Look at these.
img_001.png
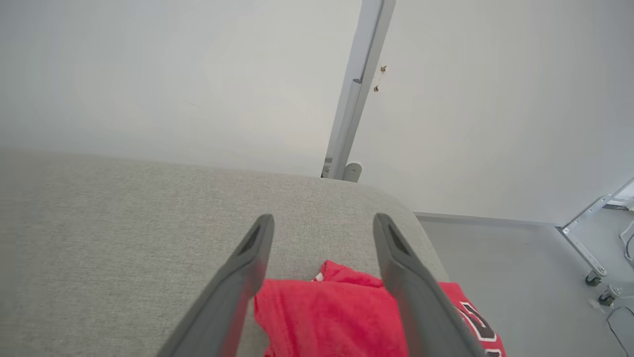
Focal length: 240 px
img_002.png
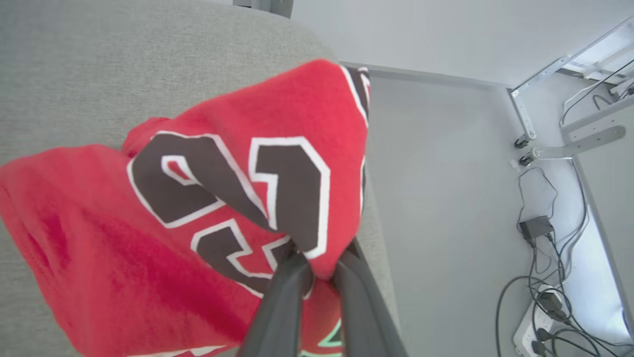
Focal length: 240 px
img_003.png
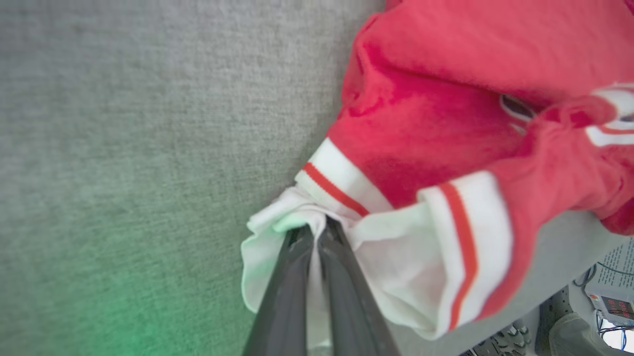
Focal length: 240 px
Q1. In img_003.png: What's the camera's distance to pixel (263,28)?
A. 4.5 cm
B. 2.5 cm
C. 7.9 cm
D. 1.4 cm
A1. C. 7.9 cm

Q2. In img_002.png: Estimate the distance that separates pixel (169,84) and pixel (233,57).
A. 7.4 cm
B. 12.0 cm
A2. A. 7.4 cm

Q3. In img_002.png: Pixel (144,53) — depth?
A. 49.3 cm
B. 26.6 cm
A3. B. 26.6 cm

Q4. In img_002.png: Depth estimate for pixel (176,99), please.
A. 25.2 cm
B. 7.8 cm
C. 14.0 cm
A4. A. 25.2 cm

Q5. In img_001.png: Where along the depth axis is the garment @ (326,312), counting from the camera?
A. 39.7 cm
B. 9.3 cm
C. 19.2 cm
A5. C. 19.2 cm

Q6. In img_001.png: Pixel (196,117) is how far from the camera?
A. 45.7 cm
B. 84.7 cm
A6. A. 45.7 cm

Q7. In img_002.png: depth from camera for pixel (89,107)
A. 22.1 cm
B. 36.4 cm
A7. A. 22.1 cm

